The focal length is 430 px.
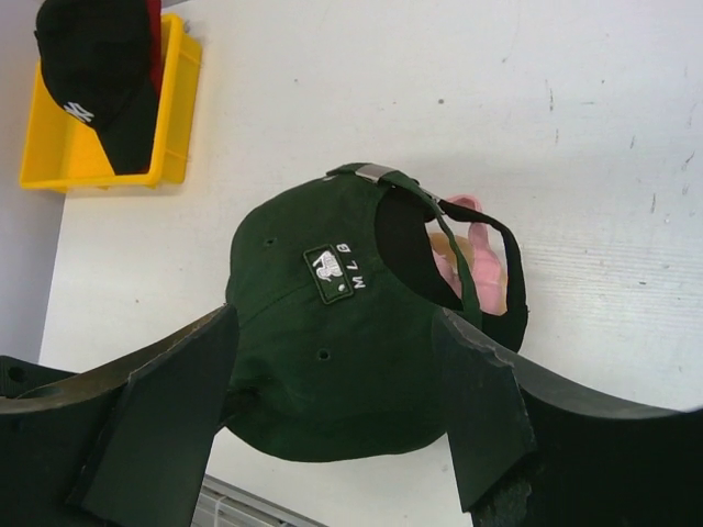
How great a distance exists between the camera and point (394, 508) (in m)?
0.444

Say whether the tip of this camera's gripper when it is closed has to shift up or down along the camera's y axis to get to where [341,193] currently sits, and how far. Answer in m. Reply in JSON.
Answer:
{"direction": "up", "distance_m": 0.059}

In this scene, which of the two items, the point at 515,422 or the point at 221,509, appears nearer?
the point at 515,422

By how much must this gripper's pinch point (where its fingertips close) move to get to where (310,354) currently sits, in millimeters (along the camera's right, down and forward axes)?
(-14, 25, 62)

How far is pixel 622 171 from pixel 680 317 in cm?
13.4

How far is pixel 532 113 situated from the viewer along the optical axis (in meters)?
0.422

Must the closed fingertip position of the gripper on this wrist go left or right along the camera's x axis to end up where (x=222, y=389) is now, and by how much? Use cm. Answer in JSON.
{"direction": "left", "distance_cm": 3.4}

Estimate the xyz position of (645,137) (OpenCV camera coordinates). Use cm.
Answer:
(25.9, -11.7, 37.4)

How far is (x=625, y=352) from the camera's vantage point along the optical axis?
36.5 centimetres

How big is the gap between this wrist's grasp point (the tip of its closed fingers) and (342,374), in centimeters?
7.3

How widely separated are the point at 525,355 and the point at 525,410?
0.361 meters

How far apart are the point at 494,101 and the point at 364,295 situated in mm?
326

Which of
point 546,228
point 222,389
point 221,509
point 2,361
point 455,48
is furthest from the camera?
point 221,509

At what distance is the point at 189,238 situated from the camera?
63.0cm

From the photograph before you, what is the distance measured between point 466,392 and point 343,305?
0.111 meters

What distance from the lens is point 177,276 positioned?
0.633 meters

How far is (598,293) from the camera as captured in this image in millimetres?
379

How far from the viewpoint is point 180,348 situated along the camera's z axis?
0.102 meters

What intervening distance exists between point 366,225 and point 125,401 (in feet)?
0.536

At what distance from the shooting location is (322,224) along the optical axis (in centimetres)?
23.1

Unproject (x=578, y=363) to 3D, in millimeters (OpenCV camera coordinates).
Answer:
(202, 84, 381)

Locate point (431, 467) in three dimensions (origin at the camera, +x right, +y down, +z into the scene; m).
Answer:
(0.080, 0.199, 0.432)

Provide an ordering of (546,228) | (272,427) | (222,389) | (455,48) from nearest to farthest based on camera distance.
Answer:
(222,389) → (272,427) → (546,228) → (455,48)

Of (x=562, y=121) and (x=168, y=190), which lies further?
(x=168, y=190)

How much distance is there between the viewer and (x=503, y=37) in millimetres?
444

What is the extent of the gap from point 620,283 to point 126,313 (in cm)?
67.0

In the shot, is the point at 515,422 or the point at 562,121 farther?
the point at 562,121
